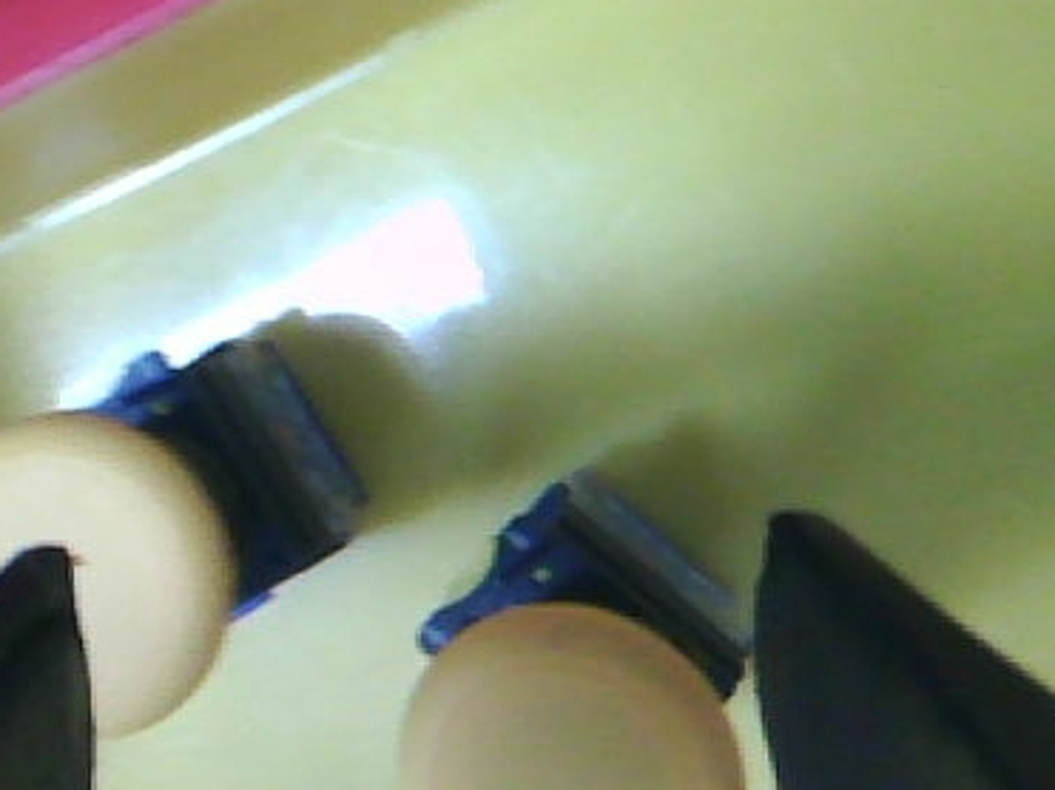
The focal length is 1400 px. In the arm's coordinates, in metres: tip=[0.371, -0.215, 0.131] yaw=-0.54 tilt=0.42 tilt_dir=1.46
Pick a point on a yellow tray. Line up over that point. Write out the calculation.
Yellow tray: pixel (823, 134)
Where the gripper would land: (546, 491)
Offset right in the picture: about 0.041 m
Offset up in the picture: about 0.052 m
Picture right, in the arm's axes = (cos(yaw), sin(yaw)) = (cos(-0.54), sin(-0.54)) = (0.858, -0.514)
Picture up, in the arm's axes = (-sin(yaw), cos(yaw)) = (0.514, 0.858)
Move = offset right * picture right + offset up * picture up = 0.041 * (0.858, -0.514) + 0.052 * (0.514, 0.858) = (0.062, 0.024) m
New position = tip + move = (0.371, -0.215) + (0.062, 0.024) = (0.433, -0.191) m
Length of the move = sqrt(0.062^2 + 0.024^2) = 0.066 m
Lined up already (within 0.02 m)? 0.066 >= 0.02, so no
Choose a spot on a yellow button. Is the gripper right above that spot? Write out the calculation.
Yellow button: pixel (570, 760)
Where the gripper would land: (546, 491)
Offset right in the picture: about 0.007 m
Offset up in the picture: about -0.021 m
Picture right, in the arm's axes = (cos(yaw), sin(yaw)) = (cos(-0.54), sin(-0.54)) = (0.858, -0.514)
Picture up, in the arm's axes = (-sin(yaw), cos(yaw)) = (0.514, 0.858)
Move = offset right * picture right + offset up * picture up = 0.007 * (0.858, -0.514) + (-0.021) * (0.514, 0.858) = (-0.005, -0.022) m
New position = tip + move = (0.371, -0.215) + (-0.005, -0.022) = (0.366, -0.237) m
Length of the move = sqrt((-0.005)^2 + (-0.022)^2) = 0.023 m
Lined up (within 0.02 m)? 0.023 >= 0.02, so no
